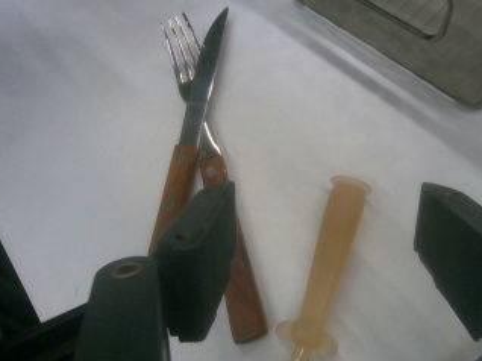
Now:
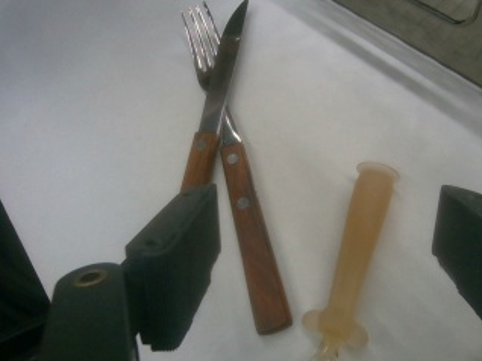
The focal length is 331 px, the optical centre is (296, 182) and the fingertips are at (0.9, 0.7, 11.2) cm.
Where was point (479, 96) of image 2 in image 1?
[452, 107]
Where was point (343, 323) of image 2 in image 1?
[314, 333]
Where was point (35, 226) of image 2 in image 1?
[20, 237]
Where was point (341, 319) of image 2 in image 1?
[312, 329]
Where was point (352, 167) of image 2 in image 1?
[327, 179]
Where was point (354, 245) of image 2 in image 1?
[326, 257]
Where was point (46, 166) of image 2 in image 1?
[30, 177]
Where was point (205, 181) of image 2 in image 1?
[184, 194]
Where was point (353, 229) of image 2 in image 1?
[326, 241]
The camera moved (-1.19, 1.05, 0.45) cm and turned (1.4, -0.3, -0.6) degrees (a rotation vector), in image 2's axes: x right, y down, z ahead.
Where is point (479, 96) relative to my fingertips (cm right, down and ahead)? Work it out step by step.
In image 1: (452, 107)
Lens distortion: small
With the camera's turn undone = (452, 107) rotated by (-1.4, 0.3, 0.6) degrees = (454, 117)
Shift in x = 454 − 479 = -25 px
Pixels from centre = 454 − 296 = 158 px
Depth = (focal length × move right − pixels from centre × move ahead) ÷ shift = (331 × (-1.19) − 158 × 0.45) ÷ (-25) = (-393.89 − 71.1) ÷ (-25) = -464.99 ÷ (-25) = 18.6 cm
Right of the camera = (x − centre x) × depth ÷ focal length = (479 − 296) × 18.6 ÷ 331 = 10.3 cm
Down from the camera = (y − centre y) × depth ÷ focal length = (96 − 182) × 18.6 ÷ 331 = -4.8 cm
Offset = (right, down, depth) − fingertips = (10.3, -4.8, 18.6) − (0.9, 0.7, 11.2) = (9.4, -5.5, 7.4) cm
Between the fingers? no
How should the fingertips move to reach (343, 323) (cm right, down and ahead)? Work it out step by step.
In image 1: (314, 333)
Lens distortion: small
With the camera's turn undone = (314, 333) rotated by (-1.4, 0.3, 0.6) degrees = (314, 343)
Shift in x = 314 − 343 = -29 px
Pixels from centre = 314 − 296 = 18 px
Depth = (focal length × move right − pixels from centre × move ahead) ÷ shift = (331 × (-1.19) − 18 × 0.45) ÷ (-29) = (-393.89 − 8.1) ÷ (-29) = -401.99 ÷ (-29) = 13.9 cm
Right of the camera = (x − centre x) × depth ÷ focal length = (343 − 296) × 13.9 ÷ 331 = 2.0 cm
Down from the camera = (y − centre y) × depth ÷ focal length = (323 − 182) × 13.9 ÷ 331 = 5.9 cm
Offset = (right, down, depth) − fingertips = (2.0, 5.9, 13.9) − (0.9, 0.7, 11.2) = (1.1, 5.2, 2.7) cm
Between the fingers? no
